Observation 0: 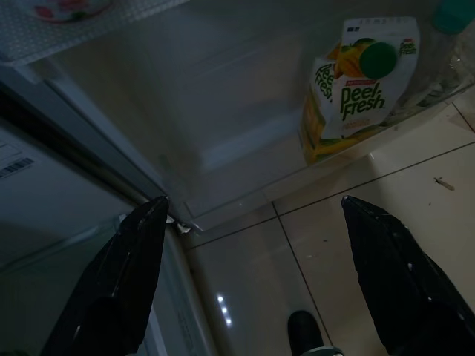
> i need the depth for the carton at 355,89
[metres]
0.264
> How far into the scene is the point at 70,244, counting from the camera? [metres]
0.415
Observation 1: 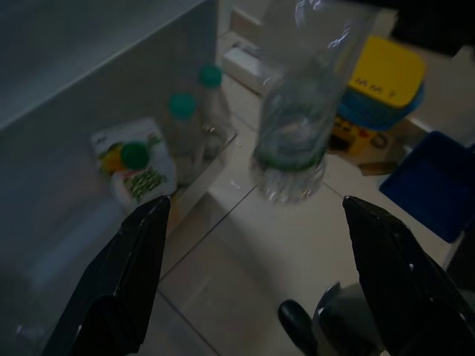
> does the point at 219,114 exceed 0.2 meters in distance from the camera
Yes
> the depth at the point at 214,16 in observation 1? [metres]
0.334
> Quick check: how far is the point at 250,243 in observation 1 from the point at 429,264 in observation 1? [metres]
0.773
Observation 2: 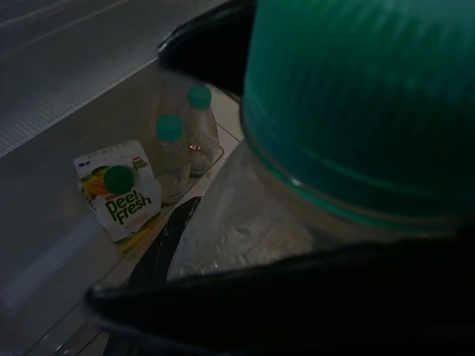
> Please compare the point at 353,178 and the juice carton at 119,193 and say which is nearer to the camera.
point at 353,178
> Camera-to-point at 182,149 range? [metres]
0.339
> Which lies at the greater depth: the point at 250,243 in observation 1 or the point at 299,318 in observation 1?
point at 250,243 in observation 1
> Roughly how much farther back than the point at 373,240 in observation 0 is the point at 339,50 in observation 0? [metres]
0.153
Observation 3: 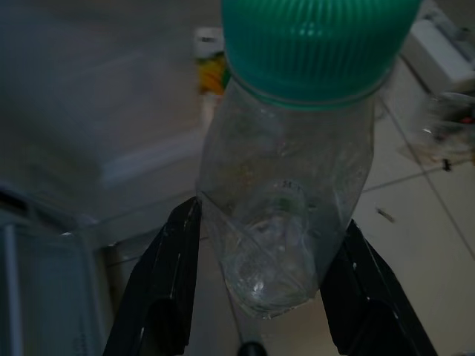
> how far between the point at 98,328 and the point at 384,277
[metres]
0.578
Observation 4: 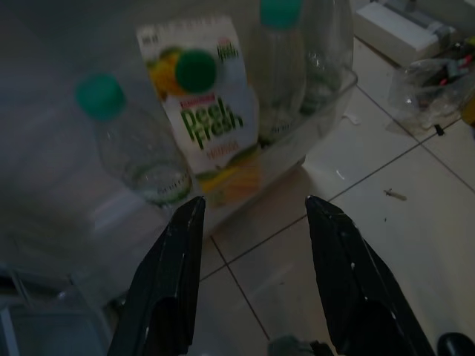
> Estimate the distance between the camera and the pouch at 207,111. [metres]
0.210
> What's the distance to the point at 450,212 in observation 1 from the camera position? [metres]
0.873
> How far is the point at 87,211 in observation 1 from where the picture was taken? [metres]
0.334
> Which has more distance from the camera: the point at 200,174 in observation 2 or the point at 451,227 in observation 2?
point at 200,174 in observation 2
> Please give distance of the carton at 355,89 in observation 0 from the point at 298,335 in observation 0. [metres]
0.532
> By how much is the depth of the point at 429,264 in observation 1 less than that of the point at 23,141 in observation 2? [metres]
0.121
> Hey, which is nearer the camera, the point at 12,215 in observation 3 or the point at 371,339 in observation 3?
point at 371,339 in observation 3
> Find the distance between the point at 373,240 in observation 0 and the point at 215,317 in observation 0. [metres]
0.625
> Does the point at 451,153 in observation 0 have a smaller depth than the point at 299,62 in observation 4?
No
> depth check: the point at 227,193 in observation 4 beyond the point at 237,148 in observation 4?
Yes
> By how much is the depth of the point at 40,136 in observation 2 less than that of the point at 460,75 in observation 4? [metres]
0.554
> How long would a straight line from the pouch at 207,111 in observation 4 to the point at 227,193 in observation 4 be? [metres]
0.116
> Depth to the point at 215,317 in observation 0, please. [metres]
0.640
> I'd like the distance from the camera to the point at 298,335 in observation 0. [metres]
0.614
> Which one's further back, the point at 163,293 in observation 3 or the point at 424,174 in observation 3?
point at 424,174 in observation 3
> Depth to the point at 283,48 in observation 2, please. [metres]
0.062
